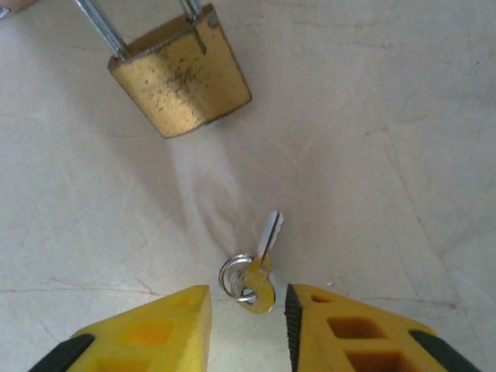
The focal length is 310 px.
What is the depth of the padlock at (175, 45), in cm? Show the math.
Physical span: about 2.9 cm
Opposite edges: (112, 75), (220, 24)
Span in pixels = sqrt((220 - 112)^2 + (75 - 24)^2) = 119 px
Depth = focal length * physical span / span in pixels = 310 * 2.9 / 119 = 7.6 cm
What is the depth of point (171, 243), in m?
0.10
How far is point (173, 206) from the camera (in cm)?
10.0
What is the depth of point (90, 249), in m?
0.10
